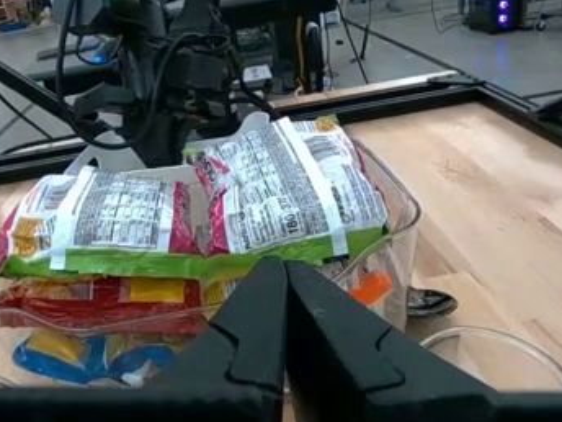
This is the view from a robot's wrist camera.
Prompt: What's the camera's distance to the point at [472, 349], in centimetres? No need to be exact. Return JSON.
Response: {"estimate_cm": 35}

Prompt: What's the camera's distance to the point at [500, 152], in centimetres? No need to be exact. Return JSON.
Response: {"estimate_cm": 60}

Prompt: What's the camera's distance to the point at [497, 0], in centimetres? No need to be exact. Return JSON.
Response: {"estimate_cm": 468}

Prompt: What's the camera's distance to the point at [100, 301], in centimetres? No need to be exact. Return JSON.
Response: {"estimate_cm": 29}

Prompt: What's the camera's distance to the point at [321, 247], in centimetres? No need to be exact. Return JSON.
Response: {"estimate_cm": 29}

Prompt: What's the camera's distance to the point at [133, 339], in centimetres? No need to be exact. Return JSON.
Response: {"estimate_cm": 30}

